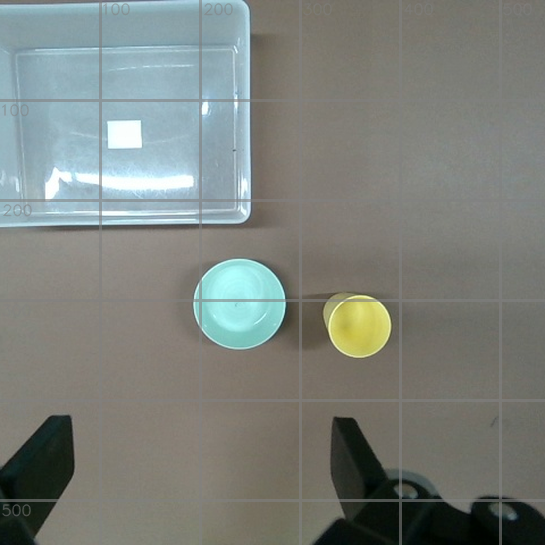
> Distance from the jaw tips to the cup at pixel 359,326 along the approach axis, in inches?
16 in along the approach axis.
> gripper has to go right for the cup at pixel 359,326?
yes
